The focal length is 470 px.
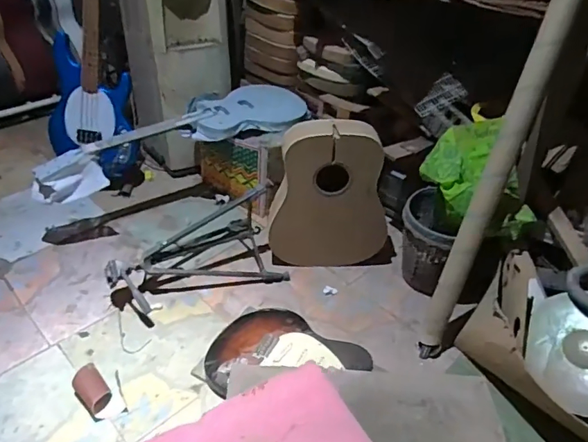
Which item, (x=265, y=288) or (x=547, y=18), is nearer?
(x=547, y=18)

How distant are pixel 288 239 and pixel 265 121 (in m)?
0.459

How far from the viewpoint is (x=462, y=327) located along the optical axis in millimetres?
1357

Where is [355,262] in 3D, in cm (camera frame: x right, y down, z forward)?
(20.0, 13.6, 153.5)

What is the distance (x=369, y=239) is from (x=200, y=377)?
641 mm

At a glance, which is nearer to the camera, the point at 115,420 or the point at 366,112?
the point at 115,420

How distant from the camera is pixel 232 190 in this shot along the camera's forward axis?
1.794 metres

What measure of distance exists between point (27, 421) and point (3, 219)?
2.776 ft

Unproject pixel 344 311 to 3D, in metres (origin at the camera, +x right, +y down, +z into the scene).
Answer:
(0.157, 0.279, 1.447)

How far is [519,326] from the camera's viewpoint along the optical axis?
115.5 centimetres

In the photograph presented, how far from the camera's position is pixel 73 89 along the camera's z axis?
1617 mm

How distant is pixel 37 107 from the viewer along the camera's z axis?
7.224 ft

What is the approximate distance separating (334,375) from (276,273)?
0.704 m

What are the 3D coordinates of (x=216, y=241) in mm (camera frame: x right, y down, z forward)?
(-273, 73, 1660)

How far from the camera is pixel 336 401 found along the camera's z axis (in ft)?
2.473

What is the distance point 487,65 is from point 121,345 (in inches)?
56.00

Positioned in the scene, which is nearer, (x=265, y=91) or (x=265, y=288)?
(x=265, y=288)

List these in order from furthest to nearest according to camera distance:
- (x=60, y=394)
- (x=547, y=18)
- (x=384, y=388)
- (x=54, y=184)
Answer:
(x=54, y=184), (x=60, y=394), (x=547, y=18), (x=384, y=388)

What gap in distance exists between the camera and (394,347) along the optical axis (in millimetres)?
1327

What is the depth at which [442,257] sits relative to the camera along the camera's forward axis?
52.82 inches

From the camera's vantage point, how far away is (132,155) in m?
1.771

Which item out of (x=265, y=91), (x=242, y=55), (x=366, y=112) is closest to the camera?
(x=366, y=112)

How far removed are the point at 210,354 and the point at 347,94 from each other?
1002mm
